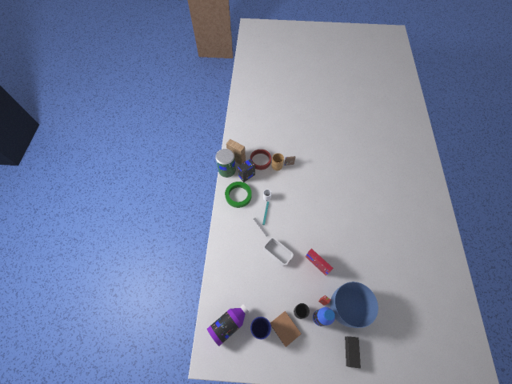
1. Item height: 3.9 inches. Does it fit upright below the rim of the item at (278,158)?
no
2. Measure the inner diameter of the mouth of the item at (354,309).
5.2 inches
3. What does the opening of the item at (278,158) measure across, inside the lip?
1.7 inches
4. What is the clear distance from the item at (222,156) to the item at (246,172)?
0.8 inches
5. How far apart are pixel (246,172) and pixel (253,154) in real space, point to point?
5.0 inches
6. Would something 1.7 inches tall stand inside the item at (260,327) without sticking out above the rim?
yes
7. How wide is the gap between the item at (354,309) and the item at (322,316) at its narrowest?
0.4 inches
